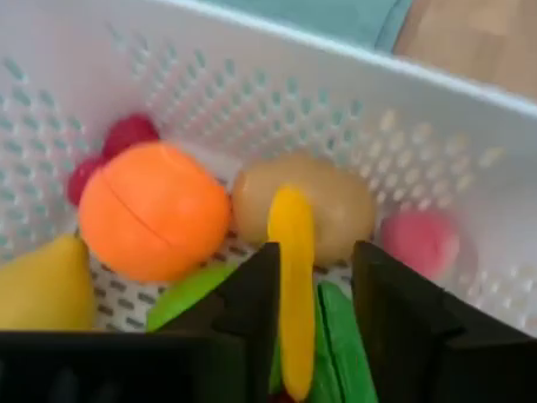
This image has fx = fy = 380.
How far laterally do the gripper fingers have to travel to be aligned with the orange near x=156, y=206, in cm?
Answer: About 5.2 cm left.
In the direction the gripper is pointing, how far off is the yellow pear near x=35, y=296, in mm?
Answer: Still 10 mm.
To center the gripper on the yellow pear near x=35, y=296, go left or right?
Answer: Should be left.
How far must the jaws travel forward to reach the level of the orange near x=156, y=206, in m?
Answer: 0.019 m forward.
